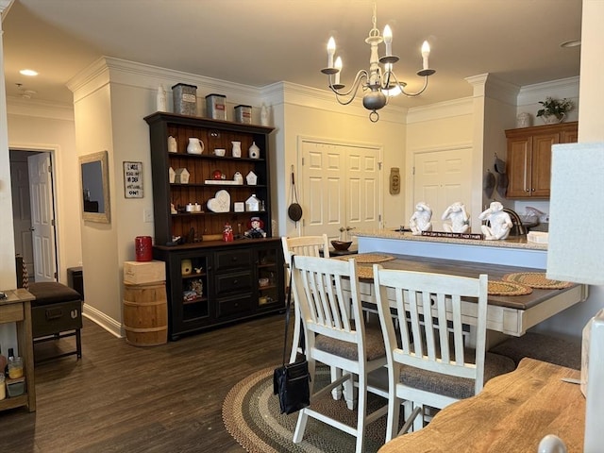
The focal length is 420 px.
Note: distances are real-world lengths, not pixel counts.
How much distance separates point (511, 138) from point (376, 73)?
313cm

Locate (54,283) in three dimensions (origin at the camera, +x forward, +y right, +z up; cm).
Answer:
(388, -226, -52)

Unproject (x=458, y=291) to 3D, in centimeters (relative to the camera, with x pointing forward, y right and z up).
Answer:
(159, 59, -24)

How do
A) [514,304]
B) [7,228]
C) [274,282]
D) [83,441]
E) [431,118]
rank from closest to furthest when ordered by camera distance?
[514,304] < [83,441] < [7,228] < [274,282] < [431,118]

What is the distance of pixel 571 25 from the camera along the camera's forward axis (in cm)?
323

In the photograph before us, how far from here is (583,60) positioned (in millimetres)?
1860

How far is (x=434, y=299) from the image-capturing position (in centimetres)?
182

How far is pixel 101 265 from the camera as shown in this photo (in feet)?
14.6

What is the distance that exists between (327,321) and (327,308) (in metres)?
0.07

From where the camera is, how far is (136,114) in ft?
13.5

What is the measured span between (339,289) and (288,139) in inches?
128

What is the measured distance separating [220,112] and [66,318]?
242 centimetres

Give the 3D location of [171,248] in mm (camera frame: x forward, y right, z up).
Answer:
(3934, -1210, -205)

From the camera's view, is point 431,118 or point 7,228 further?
point 431,118

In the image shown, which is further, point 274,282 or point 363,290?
point 274,282

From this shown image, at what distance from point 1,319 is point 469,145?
5386 millimetres

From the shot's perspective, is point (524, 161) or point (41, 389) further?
point (524, 161)

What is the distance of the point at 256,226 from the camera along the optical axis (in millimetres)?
4840

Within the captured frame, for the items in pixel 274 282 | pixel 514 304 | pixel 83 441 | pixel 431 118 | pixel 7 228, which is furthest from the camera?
pixel 431 118

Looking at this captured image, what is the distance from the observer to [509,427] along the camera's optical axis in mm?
982

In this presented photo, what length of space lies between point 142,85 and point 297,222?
7.32 feet

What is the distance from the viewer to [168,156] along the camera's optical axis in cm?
407

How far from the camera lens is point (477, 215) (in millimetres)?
4859
